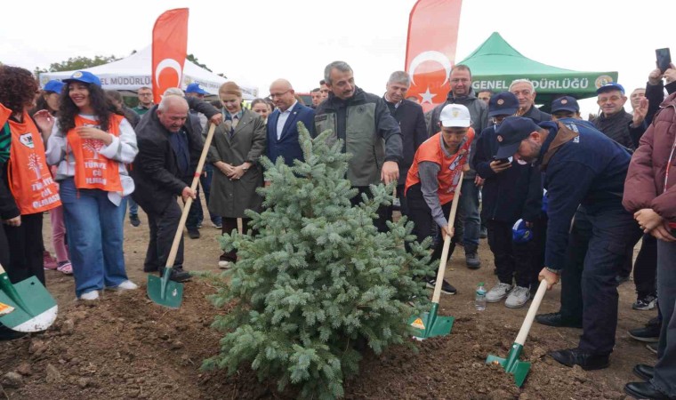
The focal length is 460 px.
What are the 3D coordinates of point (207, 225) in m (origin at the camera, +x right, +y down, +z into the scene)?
(-2.27, 0.44, 7.99)

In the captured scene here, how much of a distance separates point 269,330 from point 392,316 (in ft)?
2.25

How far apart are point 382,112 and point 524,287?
2197mm

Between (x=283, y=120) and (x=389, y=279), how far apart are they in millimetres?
2843

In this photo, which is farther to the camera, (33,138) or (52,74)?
(52,74)

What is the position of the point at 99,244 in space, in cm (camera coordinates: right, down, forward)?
(-216, 40, 415)

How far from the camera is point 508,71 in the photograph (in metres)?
10.7

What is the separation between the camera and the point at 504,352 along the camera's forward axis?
3.23 meters

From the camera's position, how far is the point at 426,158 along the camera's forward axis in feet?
13.9

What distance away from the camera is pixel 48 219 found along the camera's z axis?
8.48 m

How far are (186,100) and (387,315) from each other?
11.0 feet

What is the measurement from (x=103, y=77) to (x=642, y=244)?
500 inches

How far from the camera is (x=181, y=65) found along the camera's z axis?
322 inches

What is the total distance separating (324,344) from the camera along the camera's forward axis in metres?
2.37

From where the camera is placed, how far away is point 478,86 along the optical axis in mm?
10516

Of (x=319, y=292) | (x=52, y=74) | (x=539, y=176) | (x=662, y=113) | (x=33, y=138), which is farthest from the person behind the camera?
(x=52, y=74)

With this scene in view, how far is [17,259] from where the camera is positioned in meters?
3.65

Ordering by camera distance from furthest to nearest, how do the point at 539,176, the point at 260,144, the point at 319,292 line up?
the point at 260,144
the point at 539,176
the point at 319,292

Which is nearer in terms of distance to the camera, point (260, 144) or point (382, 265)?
point (382, 265)

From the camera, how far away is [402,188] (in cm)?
522

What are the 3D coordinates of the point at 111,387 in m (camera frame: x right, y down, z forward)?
(-1.33, 1.10, 2.70)

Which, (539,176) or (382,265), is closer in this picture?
(382,265)

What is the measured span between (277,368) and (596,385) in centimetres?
202
